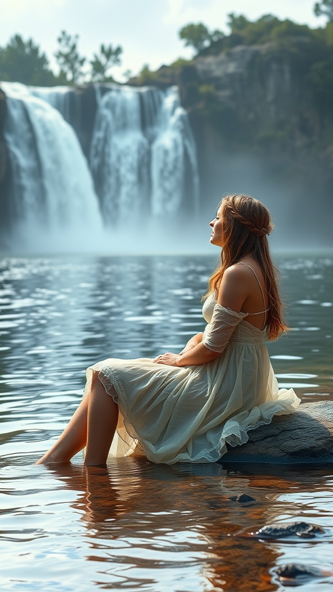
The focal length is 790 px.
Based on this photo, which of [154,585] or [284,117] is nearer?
[154,585]

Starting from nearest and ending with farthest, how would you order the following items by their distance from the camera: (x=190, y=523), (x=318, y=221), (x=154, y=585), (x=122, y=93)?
(x=154, y=585), (x=190, y=523), (x=122, y=93), (x=318, y=221)

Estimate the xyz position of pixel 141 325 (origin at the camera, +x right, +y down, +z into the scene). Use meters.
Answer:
(-0.42, 0.49, 13.28)

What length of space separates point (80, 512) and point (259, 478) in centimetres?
116

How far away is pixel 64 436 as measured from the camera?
16.2 feet

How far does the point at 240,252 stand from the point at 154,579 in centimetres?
225

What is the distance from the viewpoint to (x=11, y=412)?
6.95 metres

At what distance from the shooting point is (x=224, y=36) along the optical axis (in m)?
73.5

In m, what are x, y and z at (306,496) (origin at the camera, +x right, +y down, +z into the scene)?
(0.72, 1.04, 4.11)

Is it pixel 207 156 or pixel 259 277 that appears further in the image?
pixel 207 156

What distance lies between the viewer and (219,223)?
15.7ft

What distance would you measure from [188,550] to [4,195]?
5424cm

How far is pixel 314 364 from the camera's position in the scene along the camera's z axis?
30.3ft

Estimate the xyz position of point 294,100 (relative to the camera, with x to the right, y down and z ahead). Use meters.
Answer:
(11.15, -16.99, 68.70)

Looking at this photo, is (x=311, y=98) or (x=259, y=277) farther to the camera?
(x=311, y=98)

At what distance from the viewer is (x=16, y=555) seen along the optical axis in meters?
3.33

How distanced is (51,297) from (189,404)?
567 inches

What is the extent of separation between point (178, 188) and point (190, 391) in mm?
58424

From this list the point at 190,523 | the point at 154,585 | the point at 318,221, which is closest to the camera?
the point at 154,585

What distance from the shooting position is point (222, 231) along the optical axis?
4.79m

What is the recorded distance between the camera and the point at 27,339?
11877 millimetres

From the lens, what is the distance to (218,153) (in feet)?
223

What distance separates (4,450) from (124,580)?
2760 millimetres
